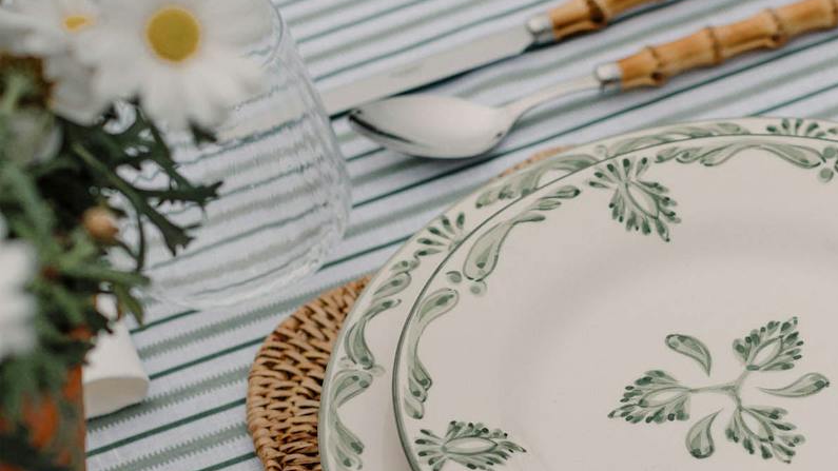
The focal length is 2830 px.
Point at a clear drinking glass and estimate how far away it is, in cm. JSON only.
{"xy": [261, 191], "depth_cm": 101.3}
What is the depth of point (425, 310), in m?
0.960
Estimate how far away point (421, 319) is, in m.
0.956
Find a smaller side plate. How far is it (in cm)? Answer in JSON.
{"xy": [735, 371], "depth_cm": 94.7}
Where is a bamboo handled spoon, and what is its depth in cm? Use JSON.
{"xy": [631, 72], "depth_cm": 111.6}
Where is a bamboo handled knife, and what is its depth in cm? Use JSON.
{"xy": [565, 17], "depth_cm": 114.8}
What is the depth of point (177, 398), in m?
1.018
